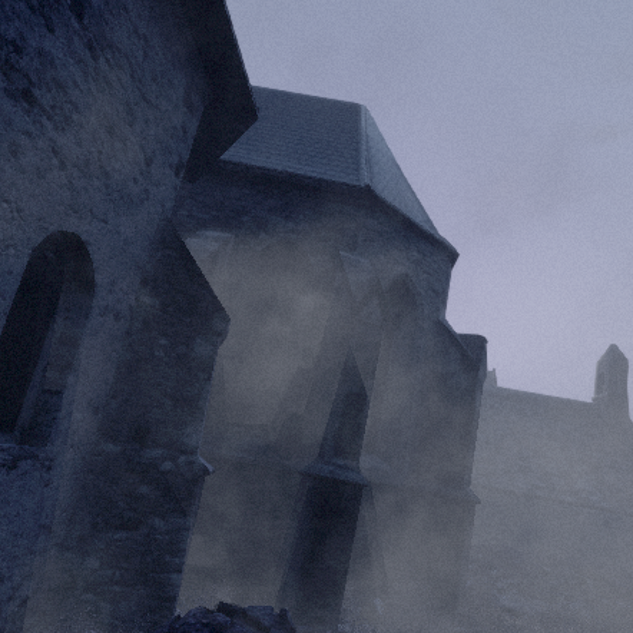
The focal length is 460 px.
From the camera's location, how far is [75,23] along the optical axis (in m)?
4.31

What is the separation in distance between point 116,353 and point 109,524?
76.2 inches

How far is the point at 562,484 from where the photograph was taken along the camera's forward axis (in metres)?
20.2

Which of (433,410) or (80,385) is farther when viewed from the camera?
(433,410)

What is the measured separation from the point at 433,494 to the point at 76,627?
5.79m

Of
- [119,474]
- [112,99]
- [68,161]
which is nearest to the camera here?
[68,161]

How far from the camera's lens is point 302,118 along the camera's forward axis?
1199 cm

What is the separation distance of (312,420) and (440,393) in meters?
3.12

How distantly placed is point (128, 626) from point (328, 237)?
6.70 metres

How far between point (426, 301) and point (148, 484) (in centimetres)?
636

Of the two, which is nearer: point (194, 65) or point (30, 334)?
point (30, 334)

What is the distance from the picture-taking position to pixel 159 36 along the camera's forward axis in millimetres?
5601

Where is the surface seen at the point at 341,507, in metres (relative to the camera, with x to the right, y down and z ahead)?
(0.36, 2.62, 6.02)

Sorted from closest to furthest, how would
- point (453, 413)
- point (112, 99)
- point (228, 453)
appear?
point (112, 99) → point (228, 453) → point (453, 413)

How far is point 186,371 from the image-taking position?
18.9 feet

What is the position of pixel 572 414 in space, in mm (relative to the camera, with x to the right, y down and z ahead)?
(15278, 5870, 25560)

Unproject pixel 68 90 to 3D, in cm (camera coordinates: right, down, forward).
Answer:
(-208, -189, 432)

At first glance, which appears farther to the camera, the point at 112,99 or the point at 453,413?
the point at 453,413

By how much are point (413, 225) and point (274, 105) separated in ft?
18.4

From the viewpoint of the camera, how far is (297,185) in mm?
8962

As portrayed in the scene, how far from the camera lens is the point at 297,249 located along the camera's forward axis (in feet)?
29.2

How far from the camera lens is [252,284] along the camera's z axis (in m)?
8.82

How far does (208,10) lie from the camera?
5.77 m
